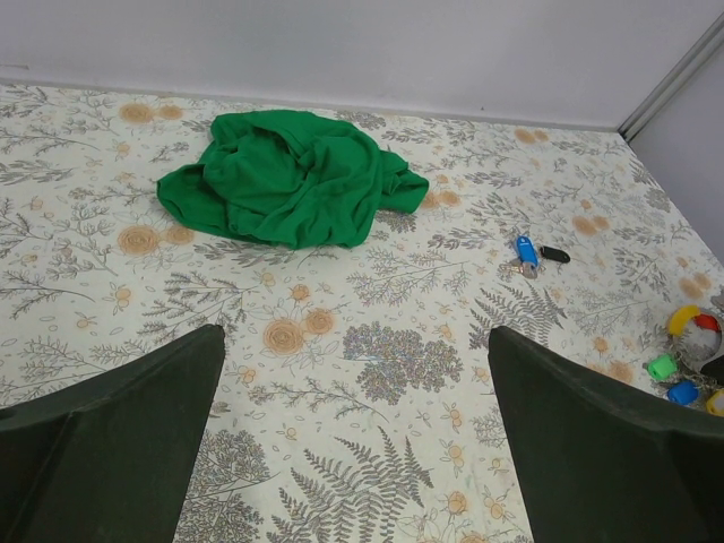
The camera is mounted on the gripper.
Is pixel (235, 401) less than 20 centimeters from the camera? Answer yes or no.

No.

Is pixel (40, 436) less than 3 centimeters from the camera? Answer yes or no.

No.

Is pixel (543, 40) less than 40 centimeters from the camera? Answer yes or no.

No.

